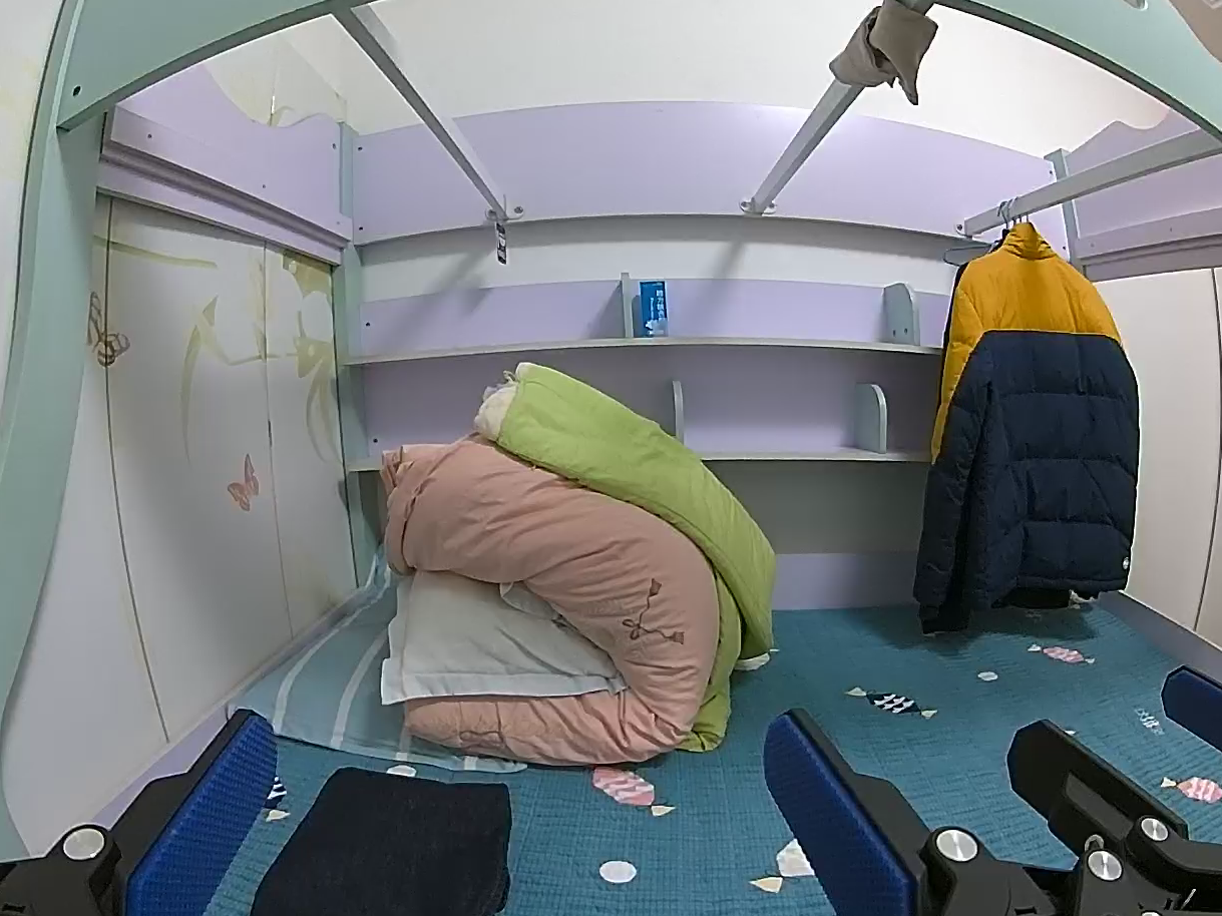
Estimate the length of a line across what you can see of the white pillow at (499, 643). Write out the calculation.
True size ≈ 16.2 cm
Edge pixels: (497, 586), (501, 695)
Size in pixels = √((501 − 497)² + (695 − 586)²) = 109 px
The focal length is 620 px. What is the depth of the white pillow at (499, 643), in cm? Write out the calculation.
Distance from the camera = focal length × true size ÷ size in pixels = 620 × 16.2 ÷ 109 = 92.1 cm
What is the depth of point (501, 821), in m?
0.66
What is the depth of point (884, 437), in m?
1.09
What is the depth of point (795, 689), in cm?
100.2
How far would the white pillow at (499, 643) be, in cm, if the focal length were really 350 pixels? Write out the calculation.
Distance from the camera = focal length × true size ÷ size in pixels = 350 × 16.2 ÷ 109 = 52.0 cm
